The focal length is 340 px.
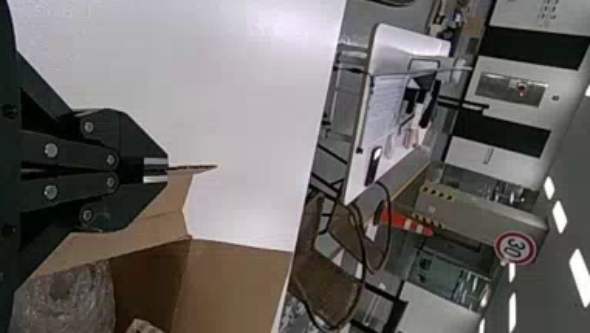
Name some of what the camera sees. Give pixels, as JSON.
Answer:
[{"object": "bubble wrap", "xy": [67, 312]}]

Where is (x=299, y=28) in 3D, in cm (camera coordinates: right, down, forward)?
(0.6, -18.0, 43.8)

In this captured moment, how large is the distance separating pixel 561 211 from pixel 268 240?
7643 millimetres

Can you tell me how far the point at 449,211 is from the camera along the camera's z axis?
755.5 cm

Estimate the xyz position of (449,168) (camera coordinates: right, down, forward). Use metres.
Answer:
(4.593, 0.047, 9.814)

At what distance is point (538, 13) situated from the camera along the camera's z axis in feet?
26.053

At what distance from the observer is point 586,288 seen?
4.076 meters

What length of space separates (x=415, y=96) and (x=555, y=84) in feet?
30.248

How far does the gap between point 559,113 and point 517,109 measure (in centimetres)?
90.5

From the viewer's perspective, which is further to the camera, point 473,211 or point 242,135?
point 473,211

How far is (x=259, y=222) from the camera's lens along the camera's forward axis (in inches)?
19.91

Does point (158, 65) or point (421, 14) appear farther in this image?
point (421, 14)

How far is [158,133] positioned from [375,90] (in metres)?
0.850

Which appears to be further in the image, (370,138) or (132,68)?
(370,138)

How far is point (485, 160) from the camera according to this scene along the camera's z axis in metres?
9.247

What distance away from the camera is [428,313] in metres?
8.733

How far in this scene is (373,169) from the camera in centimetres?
131.5

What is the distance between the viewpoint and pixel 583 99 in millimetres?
7574
